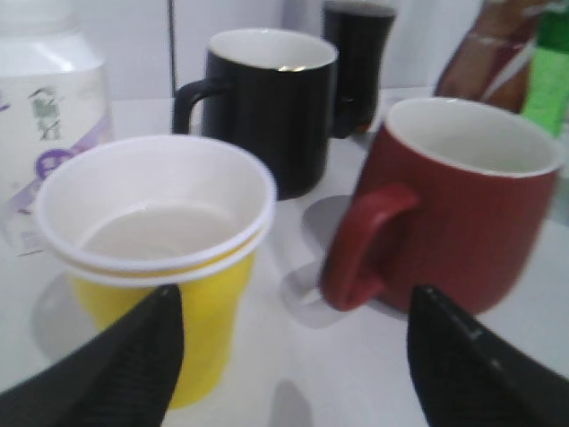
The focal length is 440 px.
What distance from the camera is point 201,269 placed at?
0.121 metres

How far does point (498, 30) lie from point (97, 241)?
24.3 cm

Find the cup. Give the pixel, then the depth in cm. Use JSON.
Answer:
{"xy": [159, 268], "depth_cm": 11.4}

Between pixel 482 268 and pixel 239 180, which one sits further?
pixel 482 268

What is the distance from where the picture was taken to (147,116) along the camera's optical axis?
0.374 metres

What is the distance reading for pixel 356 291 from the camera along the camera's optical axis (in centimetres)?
19.8

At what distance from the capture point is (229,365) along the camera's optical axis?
0.186 m

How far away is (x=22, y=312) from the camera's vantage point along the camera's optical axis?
197mm

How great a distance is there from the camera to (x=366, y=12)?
323 mm

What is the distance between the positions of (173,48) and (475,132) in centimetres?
27.6

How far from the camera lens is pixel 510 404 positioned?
70 mm

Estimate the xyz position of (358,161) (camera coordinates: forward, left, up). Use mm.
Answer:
(343, -58, 40)

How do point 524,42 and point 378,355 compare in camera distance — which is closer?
point 378,355

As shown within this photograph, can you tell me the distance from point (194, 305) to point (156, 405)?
0.038 m

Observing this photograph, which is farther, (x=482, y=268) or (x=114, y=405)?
(x=482, y=268)

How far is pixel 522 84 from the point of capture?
267mm

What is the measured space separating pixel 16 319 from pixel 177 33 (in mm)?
277

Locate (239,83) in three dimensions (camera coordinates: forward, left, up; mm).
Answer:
(244, 25, 72)
